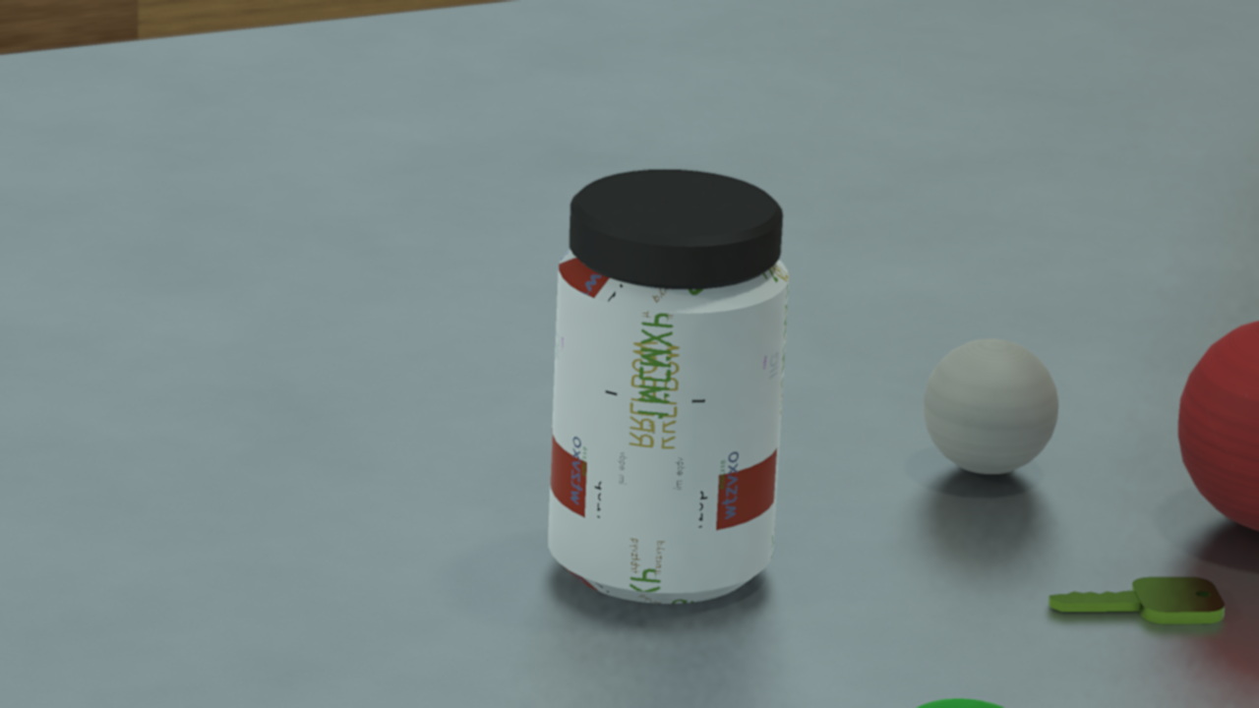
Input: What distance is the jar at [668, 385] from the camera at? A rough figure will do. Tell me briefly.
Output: That's 1.2 m.
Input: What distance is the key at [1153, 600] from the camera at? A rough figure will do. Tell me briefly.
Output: Maybe 1.2 m.
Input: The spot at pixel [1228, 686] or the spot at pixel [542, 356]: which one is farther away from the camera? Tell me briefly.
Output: Farther: the spot at pixel [542, 356]
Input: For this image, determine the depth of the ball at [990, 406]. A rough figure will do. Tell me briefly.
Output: Approximately 1.3 m.
